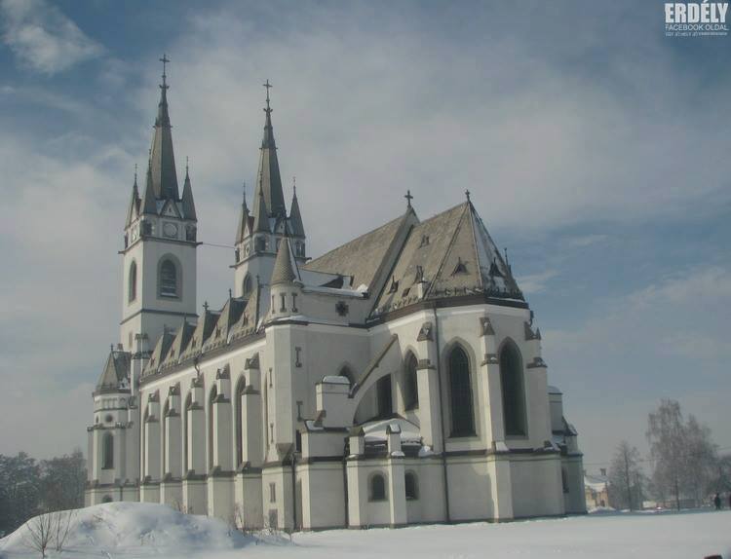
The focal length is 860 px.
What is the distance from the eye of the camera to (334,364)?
51281mm

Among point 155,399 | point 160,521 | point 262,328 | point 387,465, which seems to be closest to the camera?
point 160,521

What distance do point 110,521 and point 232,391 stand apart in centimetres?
2952

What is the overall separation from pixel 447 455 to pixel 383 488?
390 centimetres

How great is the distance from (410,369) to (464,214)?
969 cm

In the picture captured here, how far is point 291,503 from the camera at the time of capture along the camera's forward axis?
46.0 meters

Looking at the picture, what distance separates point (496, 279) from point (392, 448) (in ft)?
37.3

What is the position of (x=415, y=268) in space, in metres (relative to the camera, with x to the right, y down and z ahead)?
(3.02, -0.67, 51.41)

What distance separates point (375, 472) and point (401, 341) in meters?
8.77

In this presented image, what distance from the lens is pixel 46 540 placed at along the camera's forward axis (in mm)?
24297

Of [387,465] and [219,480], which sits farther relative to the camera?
[219,480]

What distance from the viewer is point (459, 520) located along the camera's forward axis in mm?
43625

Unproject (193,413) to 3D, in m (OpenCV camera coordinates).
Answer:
(-12.35, 9.62, 61.41)

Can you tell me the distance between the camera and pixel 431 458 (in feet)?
146

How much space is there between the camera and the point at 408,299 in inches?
1953

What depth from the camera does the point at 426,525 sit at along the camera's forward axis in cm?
4284

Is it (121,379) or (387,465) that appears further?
(121,379)

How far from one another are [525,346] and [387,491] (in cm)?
1132

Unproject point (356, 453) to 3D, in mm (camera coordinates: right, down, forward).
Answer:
(-472, 8865, 43594)

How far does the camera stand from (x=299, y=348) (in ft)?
163

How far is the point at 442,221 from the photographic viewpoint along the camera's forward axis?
5266 centimetres

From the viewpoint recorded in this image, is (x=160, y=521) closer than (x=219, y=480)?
Yes

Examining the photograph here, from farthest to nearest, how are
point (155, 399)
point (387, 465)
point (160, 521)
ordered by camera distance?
point (155, 399) > point (387, 465) > point (160, 521)
